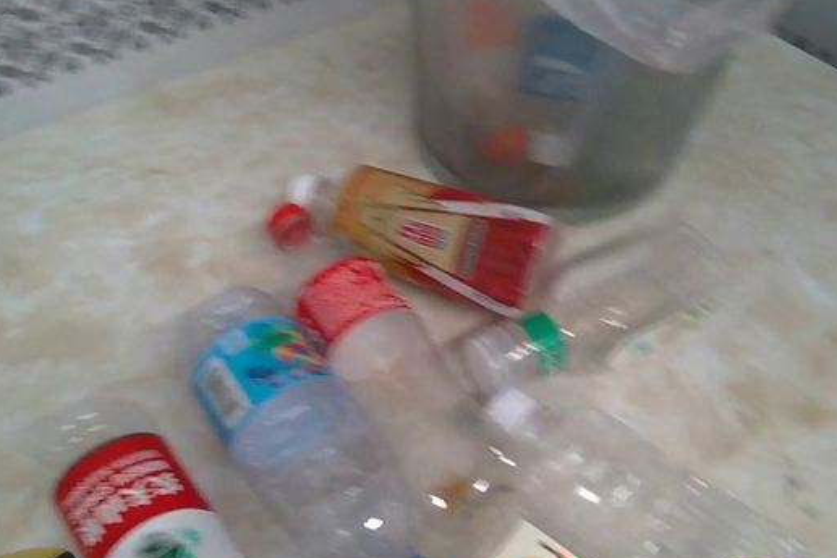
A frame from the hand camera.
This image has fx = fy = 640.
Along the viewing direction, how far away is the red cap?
16.7 in

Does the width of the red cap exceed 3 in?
no

